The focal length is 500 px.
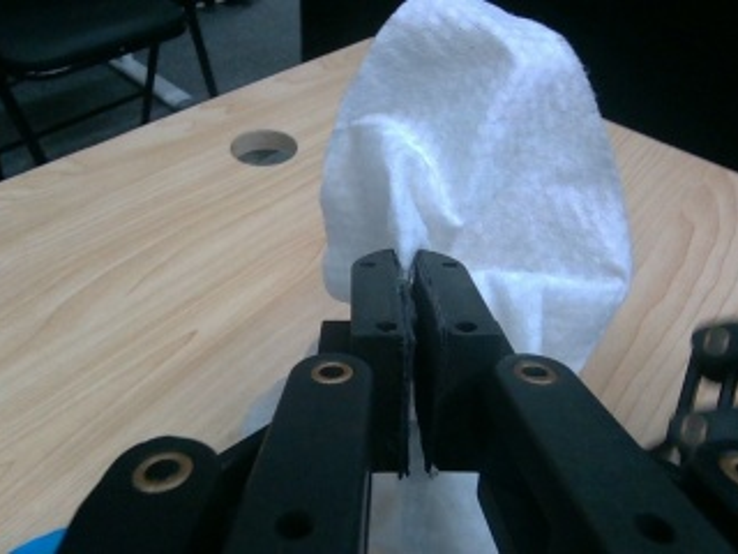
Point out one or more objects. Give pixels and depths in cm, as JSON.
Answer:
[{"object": "white tissue", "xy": [480, 162], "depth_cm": 12.6}]

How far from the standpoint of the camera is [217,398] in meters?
0.229

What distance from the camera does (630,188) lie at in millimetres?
375

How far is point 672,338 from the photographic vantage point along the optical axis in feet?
0.907

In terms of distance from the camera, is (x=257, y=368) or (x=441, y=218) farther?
(x=257, y=368)

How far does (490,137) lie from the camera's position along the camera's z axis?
0.408ft

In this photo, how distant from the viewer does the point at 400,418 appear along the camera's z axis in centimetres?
7.9

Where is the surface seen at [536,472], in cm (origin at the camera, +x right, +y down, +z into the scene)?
(1.9, 2.2, 5.6)

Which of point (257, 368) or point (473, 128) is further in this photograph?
point (257, 368)

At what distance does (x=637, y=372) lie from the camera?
0.847 ft

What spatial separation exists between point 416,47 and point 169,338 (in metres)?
0.189

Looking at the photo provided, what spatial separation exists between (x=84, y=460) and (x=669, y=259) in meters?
0.343

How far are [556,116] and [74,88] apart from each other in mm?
1803

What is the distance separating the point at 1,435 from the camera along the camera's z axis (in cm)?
20.8

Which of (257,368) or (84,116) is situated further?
(84,116)

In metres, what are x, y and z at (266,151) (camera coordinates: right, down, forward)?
(-0.079, -0.097, 0.385)

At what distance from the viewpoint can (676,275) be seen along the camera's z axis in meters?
0.312

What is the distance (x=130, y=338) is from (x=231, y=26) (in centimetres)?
207.5
